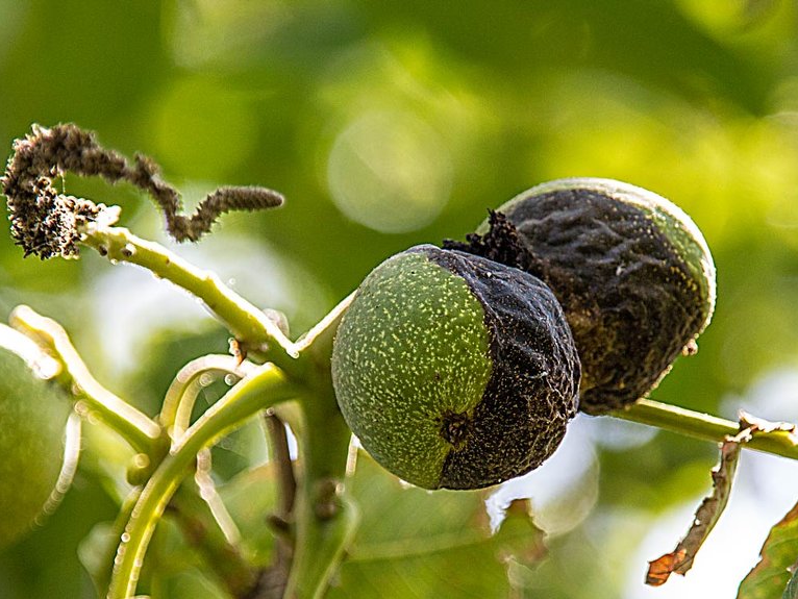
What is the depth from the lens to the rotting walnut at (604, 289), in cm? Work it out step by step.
Edge pixels: (504, 203), (659, 385)
Real size parallel to the image plane: about 4.5 cm
Apparent size = sqrt((659 - 504)^2 + (385 - 203)^2) = 239 px
Focal length: about 5520 px
Distance from the camera = focal length * real size / apparent size = 5520 * 4.5 / 239 = 103.9 cm
